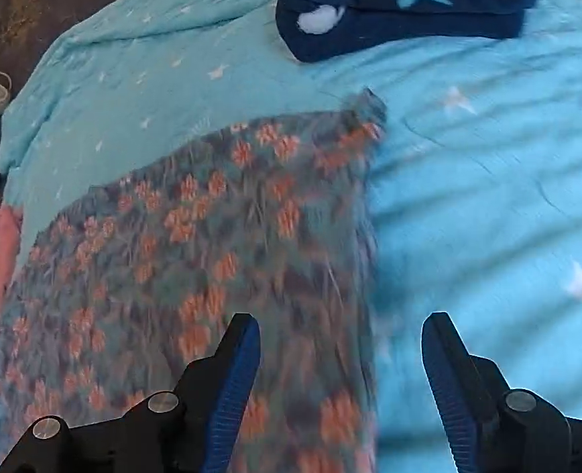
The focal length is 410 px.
Operator: Which is further into the scene, the spot at pixel [161, 272] or the spot at pixel [426, 190]? Reply in plain English.
Robot: The more distant is the spot at pixel [161, 272].
Operator: Which is further into the scene, the spot at pixel [269, 189] or the spot at pixel [125, 190]? Reply in plain English.
Robot: The more distant is the spot at pixel [125, 190].
Operator: Which is further into the scene, the spot at pixel [74, 450] or the spot at pixel [385, 100]? Reply in plain English.
Robot: The more distant is the spot at pixel [385, 100].
